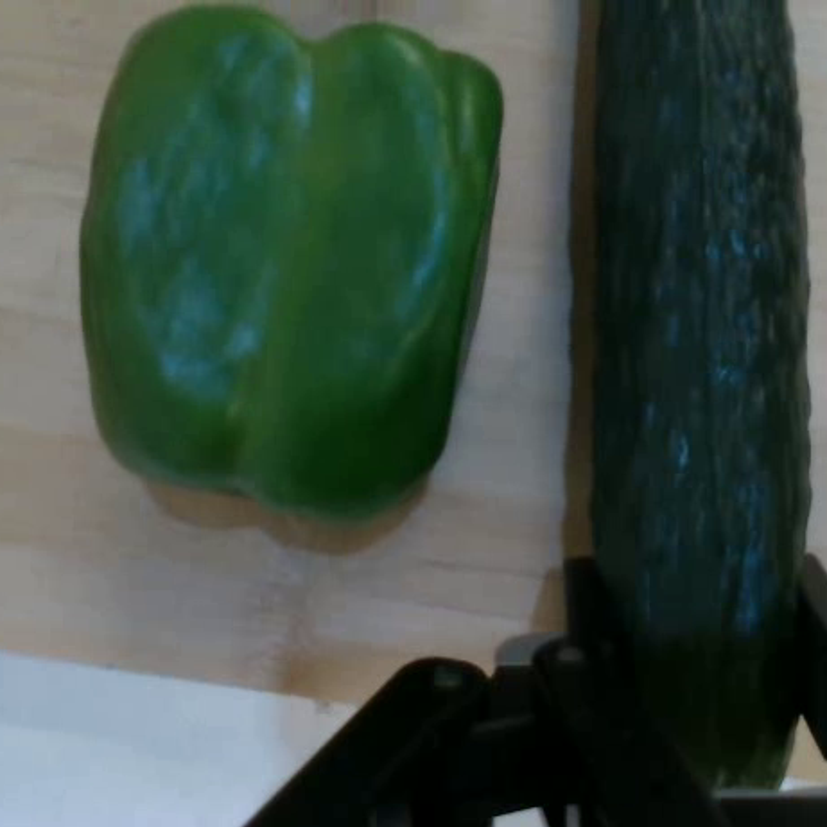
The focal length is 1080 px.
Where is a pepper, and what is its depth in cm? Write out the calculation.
Position in the image: (286, 223)
Endpoints: (242, 493), (317, 41)
Size in the image = sqrt((317 - 242)^2 + (493 - 41)^2) = 458 px
Physical size: about 7.0 cm
Depth = focal length * physical size / size in the image = 1080 * 7.0 / 458 = 16.5 cm
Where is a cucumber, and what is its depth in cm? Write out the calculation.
Position in the image: (700, 492)
Endpoints: (594, 392), (808, 392)
Size in the image = 808 - 594 = 214 px
Physical size: about 3.2 cm
Depth = focal length * physical size / size in the image = 1080 * 3.2 / 214 = 16.1 cm
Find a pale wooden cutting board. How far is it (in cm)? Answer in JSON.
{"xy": [51, 555], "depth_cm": 21.9}
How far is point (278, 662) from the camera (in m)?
0.214
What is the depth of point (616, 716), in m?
0.117
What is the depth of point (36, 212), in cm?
22.8
